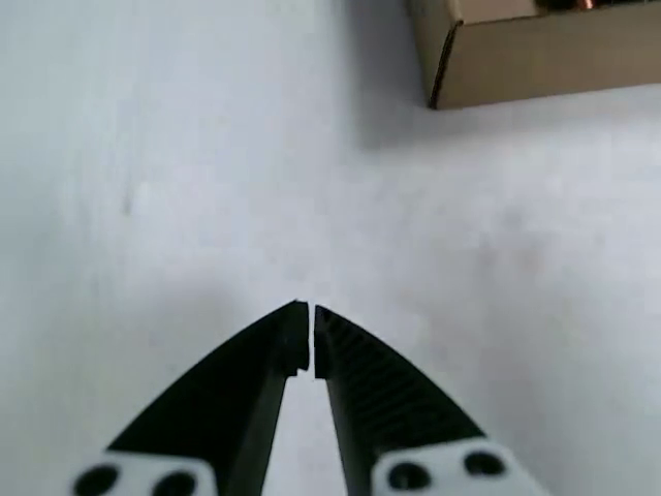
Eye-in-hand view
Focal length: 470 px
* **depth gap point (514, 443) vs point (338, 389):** 6cm
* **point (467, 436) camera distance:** 8cm
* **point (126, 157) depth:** 21cm
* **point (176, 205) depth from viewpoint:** 20cm
